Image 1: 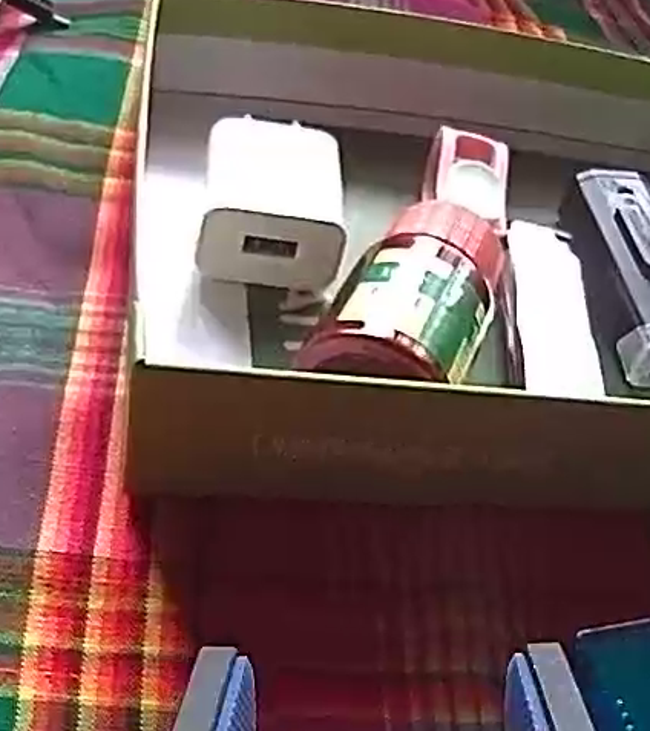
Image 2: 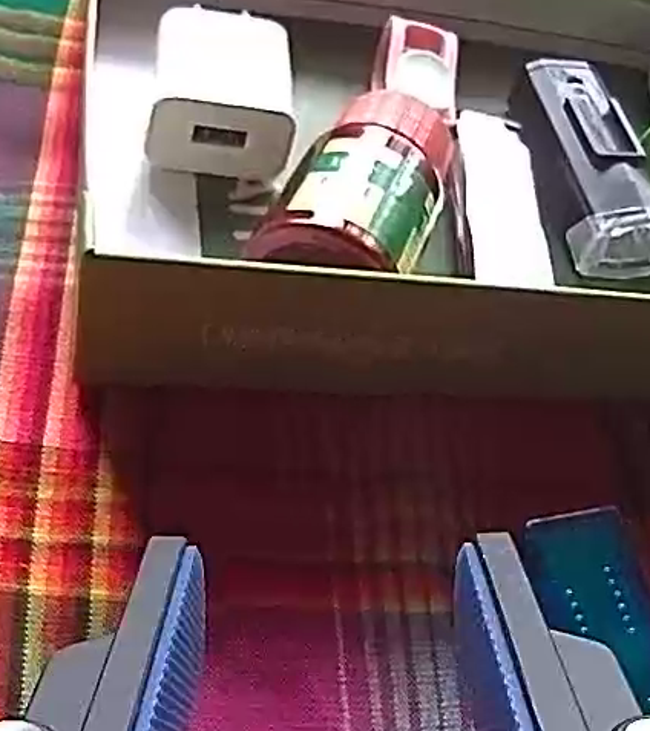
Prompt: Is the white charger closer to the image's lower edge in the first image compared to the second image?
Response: Yes.

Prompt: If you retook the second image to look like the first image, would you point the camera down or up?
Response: Up.

